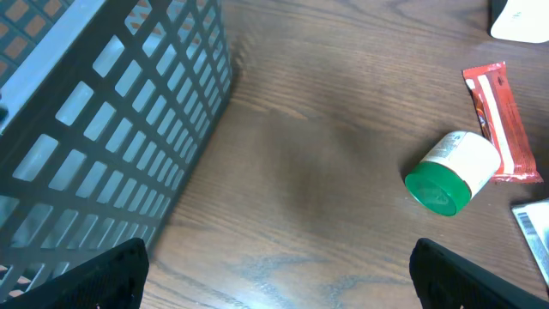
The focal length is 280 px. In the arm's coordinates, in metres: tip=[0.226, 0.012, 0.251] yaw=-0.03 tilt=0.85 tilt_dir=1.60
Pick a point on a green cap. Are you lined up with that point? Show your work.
Green cap: pixel (435, 185)
Going straight down, the gripper lands at: (287, 264)
Error right in the picture: about 0.162 m
Error up in the picture: about 0.080 m
Picture right, in the arm's axes = (cos(yaw), sin(yaw)) = (cos(-0.03), sin(-0.03)) = (1.000, -0.030)
Picture up, in the arm's axes = (-sin(yaw), cos(yaw)) = (0.030, 1.000)
Move = error right * picture right + error up * picture up = 0.162 * (1.000, -0.030) + 0.080 * (0.030, 1.000) = (0.164, 0.075) m
Goal = tip + move = (0.226, 0.012) + (0.164, 0.075) = (0.390, 0.087) m
Distance to move = sqrt(0.164^2 + 0.075^2) = 0.180 m
Lined up (within 0.02 m)? 0.180 >= 0.02, so no
